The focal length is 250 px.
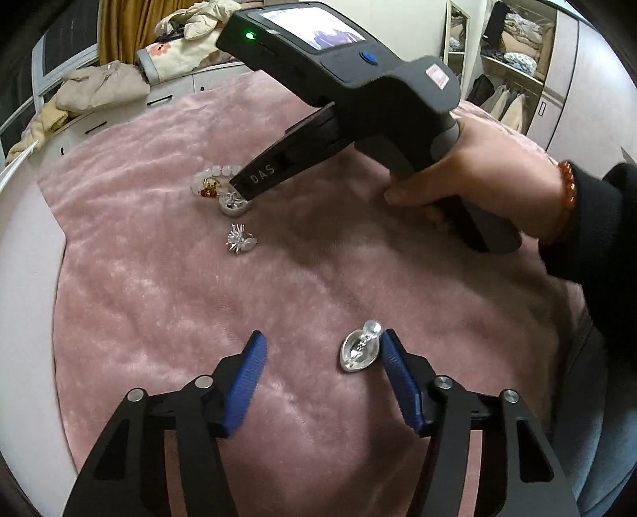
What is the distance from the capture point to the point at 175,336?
0.344 ft

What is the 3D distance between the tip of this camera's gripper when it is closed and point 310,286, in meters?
0.028

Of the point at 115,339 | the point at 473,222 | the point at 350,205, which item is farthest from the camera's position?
the point at 350,205

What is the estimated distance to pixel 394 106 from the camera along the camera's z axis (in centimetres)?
7.3

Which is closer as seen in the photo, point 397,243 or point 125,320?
point 125,320

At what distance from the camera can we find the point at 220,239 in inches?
5.83

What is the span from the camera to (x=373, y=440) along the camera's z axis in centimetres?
8.7

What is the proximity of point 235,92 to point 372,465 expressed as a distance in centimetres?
41.3

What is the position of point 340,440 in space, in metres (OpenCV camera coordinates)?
(0.008, 0.072, 0.087)

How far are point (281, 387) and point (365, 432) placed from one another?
43mm

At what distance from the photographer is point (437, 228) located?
0.500 feet

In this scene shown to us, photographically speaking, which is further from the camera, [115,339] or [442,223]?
[442,223]

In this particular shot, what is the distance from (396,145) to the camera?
0.300 feet

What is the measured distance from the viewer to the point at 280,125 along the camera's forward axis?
21.6cm

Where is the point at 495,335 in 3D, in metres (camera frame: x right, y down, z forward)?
(0.102, 0.036, 0.113)

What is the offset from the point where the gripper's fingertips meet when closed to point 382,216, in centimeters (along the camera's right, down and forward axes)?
(4.3, -7.3, 3.1)

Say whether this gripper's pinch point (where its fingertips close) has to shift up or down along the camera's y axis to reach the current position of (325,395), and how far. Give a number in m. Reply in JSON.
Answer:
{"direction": "down", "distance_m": 0.021}

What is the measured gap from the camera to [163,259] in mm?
130

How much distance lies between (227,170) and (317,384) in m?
0.184

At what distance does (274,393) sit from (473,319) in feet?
0.374

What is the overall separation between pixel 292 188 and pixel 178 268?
0.333ft

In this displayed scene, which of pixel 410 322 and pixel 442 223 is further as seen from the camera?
pixel 442 223

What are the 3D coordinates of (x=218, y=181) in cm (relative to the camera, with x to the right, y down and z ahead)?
(-8.5, -7.6, 18.0)

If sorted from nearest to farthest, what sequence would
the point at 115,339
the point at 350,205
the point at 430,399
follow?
1. the point at 430,399
2. the point at 115,339
3. the point at 350,205

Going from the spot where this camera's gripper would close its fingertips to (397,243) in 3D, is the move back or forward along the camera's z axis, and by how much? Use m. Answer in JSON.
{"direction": "forward", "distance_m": 0.020}

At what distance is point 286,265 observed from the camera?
0.141 metres

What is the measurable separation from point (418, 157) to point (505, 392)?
10.1 cm
